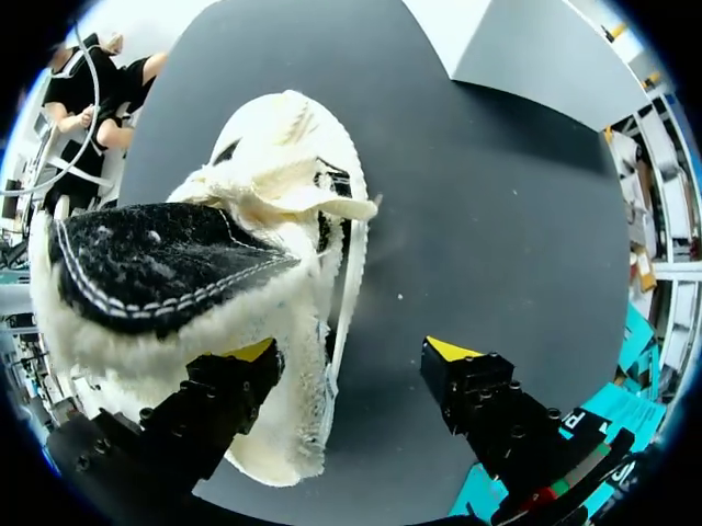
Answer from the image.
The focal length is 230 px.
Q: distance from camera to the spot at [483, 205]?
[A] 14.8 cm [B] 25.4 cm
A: A
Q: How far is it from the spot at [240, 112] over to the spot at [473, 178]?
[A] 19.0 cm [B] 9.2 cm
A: A
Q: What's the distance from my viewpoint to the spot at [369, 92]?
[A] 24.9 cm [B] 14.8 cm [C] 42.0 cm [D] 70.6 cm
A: B
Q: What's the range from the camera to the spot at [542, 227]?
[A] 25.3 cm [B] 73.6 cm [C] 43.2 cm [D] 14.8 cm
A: D
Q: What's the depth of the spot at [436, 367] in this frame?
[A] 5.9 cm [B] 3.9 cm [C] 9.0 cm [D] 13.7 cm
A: C
